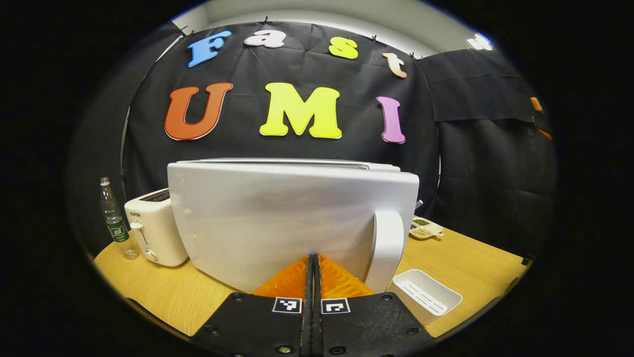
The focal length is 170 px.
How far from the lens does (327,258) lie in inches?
5.05

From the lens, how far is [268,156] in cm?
59.5

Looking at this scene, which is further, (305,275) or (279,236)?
(279,236)

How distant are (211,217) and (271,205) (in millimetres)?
83

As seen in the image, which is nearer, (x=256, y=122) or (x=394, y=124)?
(x=256, y=122)

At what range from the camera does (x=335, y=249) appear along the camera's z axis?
13.4cm

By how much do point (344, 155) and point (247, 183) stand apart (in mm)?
573

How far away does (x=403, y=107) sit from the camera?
74.7 cm

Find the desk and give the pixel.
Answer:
(160, 289)

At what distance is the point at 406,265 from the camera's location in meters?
0.291

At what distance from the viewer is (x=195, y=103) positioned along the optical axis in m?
0.468

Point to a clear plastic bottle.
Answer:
[114, 216]

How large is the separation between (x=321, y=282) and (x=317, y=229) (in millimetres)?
53

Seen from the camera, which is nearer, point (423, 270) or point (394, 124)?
point (423, 270)

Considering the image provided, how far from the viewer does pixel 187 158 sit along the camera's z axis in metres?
0.482

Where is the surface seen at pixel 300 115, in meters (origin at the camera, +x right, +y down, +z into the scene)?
(-0.068, -0.291, 0.622)

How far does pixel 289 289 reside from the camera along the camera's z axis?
0.081 metres

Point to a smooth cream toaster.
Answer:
(155, 227)

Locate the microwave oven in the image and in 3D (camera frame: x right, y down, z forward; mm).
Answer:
(279,216), at (-32, 38, 136)

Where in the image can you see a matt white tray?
(426, 296)

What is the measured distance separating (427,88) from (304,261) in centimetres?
131.3

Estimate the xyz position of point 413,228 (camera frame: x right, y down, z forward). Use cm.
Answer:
(32.1, 18.6, 45.9)
